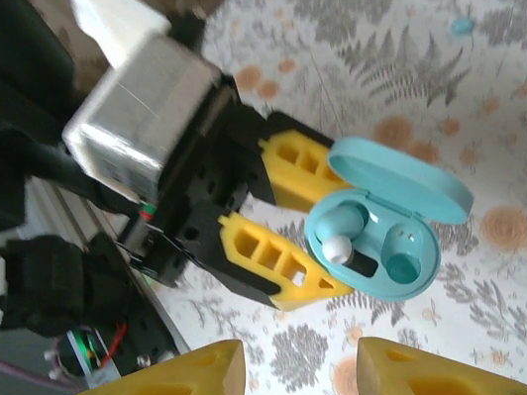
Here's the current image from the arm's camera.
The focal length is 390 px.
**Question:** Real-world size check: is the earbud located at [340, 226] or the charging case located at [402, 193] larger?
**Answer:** the charging case

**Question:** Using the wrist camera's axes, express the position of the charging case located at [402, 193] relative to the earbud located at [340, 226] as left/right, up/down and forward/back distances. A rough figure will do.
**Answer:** right by 1 in / up by 1 in / back by 0 in

